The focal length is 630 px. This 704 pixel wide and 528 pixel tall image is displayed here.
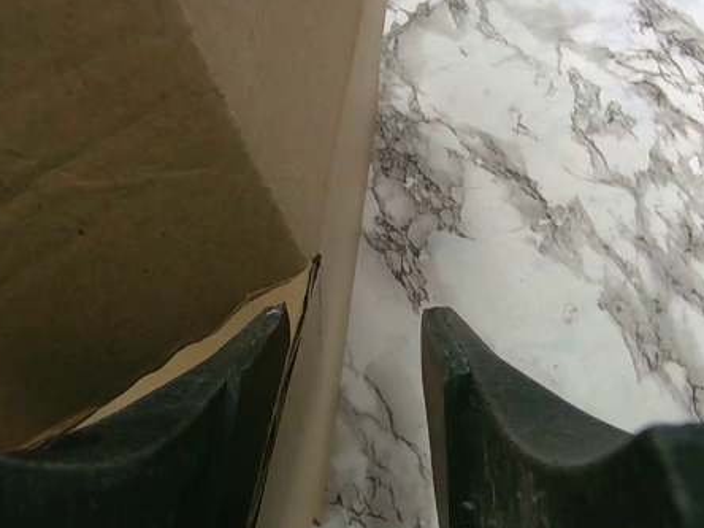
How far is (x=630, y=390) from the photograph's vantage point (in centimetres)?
31.2

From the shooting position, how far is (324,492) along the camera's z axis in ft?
0.997

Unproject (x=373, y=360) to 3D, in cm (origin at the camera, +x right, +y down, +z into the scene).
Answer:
(1.2, 5.2, 33.7)

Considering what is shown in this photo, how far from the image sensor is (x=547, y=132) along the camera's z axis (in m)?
0.404

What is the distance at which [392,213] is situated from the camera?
384 millimetres

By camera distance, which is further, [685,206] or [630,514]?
[685,206]

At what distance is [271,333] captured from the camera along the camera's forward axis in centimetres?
12.5

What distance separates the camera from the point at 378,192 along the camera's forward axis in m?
0.395

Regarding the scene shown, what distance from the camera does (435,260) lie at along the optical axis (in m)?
0.364

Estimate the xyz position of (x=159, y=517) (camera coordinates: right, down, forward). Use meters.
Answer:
(-0.019, 0.025, 0.062)

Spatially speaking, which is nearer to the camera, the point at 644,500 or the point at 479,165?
the point at 644,500

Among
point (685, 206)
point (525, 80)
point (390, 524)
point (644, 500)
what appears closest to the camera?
point (644, 500)

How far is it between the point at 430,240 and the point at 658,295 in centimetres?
13.1

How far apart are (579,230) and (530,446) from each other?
0.321 m

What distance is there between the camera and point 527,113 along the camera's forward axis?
1.363 ft

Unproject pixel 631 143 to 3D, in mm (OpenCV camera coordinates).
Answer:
(181, -78, 392)

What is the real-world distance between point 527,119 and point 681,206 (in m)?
0.113

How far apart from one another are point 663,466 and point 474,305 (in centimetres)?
31.8

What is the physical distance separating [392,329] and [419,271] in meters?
0.039

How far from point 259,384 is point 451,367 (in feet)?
0.108

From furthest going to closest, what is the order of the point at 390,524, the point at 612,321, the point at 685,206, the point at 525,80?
1. the point at 525,80
2. the point at 685,206
3. the point at 612,321
4. the point at 390,524

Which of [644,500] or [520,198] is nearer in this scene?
[644,500]

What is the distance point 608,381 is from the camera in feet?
1.035
